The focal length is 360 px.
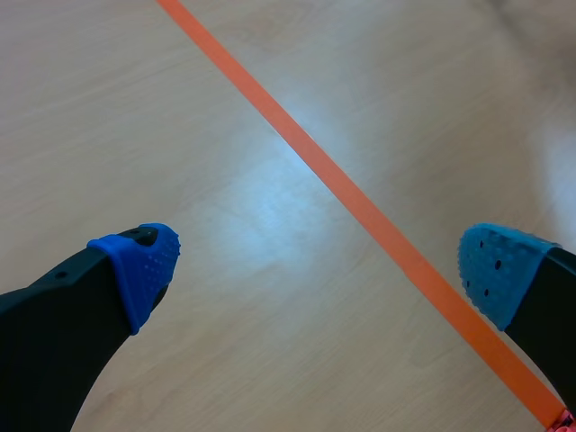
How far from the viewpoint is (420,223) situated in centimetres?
26.4

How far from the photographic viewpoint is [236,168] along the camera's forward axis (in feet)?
0.92

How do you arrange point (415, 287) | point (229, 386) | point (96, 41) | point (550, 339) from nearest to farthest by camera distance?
point (550, 339) < point (229, 386) < point (415, 287) < point (96, 41)

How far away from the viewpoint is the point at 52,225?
256 millimetres

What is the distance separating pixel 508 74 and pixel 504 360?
258 mm

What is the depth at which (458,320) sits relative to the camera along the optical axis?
0.23 meters

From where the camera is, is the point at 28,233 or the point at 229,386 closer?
the point at 229,386

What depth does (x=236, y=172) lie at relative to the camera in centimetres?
27.8

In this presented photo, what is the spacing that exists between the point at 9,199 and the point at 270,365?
9.05 inches

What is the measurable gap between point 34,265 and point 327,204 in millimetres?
212

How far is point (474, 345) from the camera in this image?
230 millimetres

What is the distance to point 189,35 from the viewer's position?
0.34 metres

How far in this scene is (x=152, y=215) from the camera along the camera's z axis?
0.855 feet

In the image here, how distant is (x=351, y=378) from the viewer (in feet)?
0.72

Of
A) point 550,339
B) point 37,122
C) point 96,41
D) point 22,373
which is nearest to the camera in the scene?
point 22,373

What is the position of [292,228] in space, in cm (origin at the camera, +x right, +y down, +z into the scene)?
(0.1, 0.4, 26.0)

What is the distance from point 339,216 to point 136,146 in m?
0.17

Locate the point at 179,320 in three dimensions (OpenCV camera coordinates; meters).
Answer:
(-0.073, 0.064, 0.231)

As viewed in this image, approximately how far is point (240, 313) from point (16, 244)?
169 millimetres

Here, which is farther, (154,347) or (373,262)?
(373,262)

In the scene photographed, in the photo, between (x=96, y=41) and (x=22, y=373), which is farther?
(x=96, y=41)

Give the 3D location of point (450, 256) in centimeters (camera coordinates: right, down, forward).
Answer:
(11.5, 2.5, 25.4)

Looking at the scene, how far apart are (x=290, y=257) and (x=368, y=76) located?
0.613 feet
